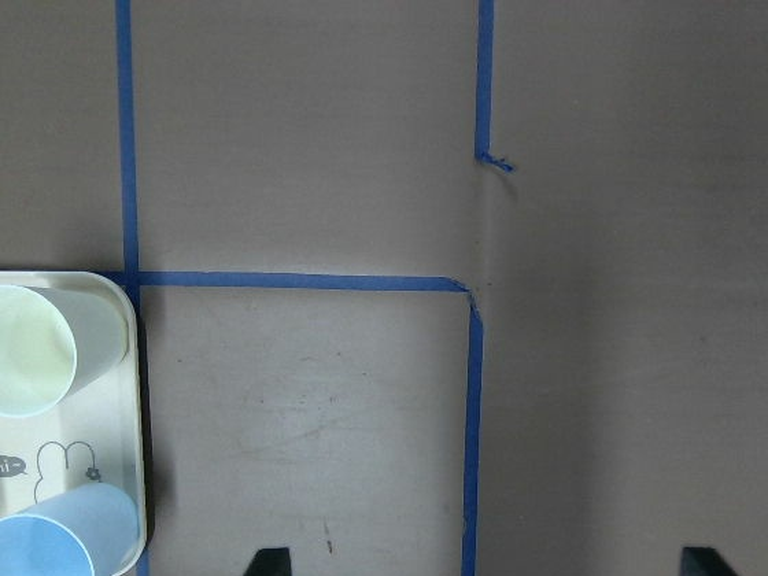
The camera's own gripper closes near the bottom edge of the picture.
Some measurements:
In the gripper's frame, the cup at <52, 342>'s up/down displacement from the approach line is 1.7 centimeters up.
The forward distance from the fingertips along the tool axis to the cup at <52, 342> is 29.0 centimeters.
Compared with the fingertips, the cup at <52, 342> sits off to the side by 29.0 centimeters left.
